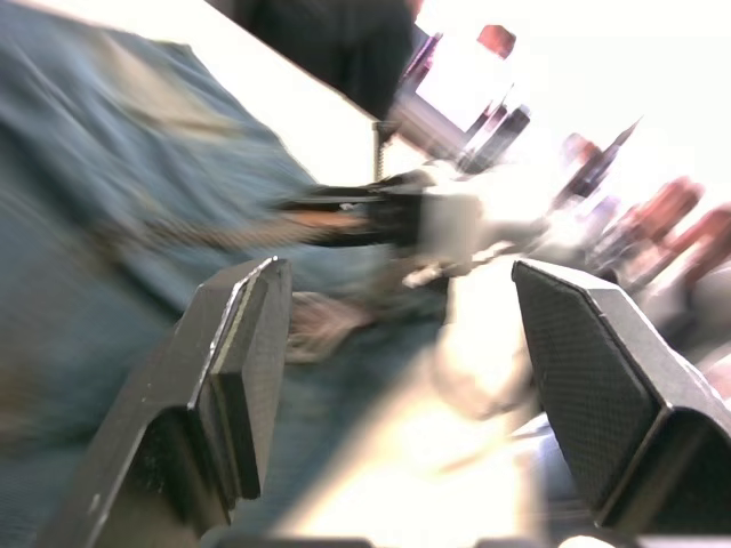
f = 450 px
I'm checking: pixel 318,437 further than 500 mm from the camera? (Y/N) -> N
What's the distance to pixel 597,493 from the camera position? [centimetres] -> 7.0 cm or so.
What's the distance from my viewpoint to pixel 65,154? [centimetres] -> Looks like 31.5 cm.
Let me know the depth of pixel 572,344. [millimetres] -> Its depth is about 77 mm.
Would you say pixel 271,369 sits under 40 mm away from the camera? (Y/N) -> N
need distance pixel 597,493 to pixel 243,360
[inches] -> Close to 2.3 in.
